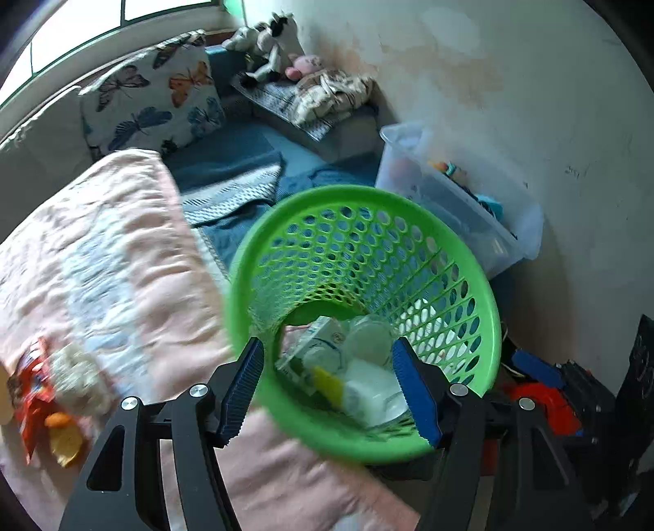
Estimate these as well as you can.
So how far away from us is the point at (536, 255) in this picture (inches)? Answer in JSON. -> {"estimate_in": 15.3}
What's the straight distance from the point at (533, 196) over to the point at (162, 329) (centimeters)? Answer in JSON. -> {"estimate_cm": 86.2}
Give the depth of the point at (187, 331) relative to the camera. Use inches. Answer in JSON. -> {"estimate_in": 6.6}
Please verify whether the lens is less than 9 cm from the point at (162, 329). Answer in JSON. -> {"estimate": false}
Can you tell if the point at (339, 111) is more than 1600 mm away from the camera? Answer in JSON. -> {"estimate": false}
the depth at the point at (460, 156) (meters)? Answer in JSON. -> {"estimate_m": 0.643}
